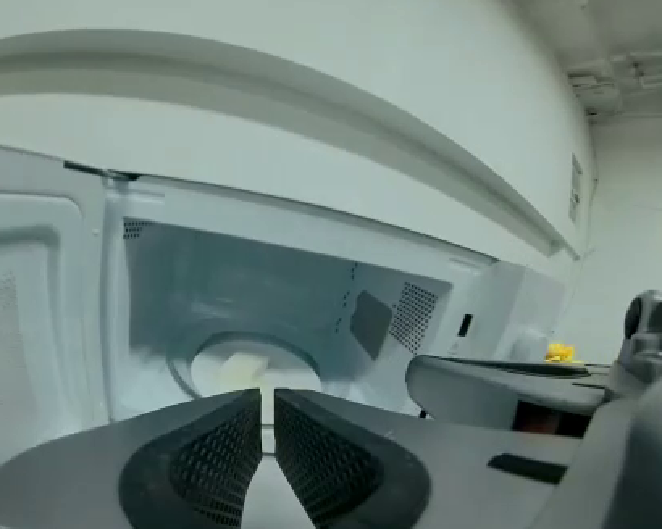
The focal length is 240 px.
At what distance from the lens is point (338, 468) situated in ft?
0.226

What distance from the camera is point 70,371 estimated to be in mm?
99

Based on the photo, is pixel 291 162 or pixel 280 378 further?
pixel 280 378

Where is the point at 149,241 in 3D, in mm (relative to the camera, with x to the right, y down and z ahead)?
(-174, -24, 193)

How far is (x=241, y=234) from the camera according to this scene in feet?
0.528

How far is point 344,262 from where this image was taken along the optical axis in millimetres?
459

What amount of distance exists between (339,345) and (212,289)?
253mm

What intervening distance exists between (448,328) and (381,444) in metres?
0.186

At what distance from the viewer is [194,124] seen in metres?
0.136

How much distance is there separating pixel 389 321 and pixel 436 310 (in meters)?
0.080

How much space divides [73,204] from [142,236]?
8.6 cm

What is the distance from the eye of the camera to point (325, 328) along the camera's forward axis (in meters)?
0.471

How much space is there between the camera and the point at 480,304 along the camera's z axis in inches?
8.99

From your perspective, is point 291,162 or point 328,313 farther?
point 328,313

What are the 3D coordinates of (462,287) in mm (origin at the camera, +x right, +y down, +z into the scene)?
(121, 21, 221)

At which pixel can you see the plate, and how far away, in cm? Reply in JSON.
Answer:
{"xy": [236, 366], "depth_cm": 28.2}

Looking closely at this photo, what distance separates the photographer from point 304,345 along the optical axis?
40.0cm

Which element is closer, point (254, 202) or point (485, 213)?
point (254, 202)
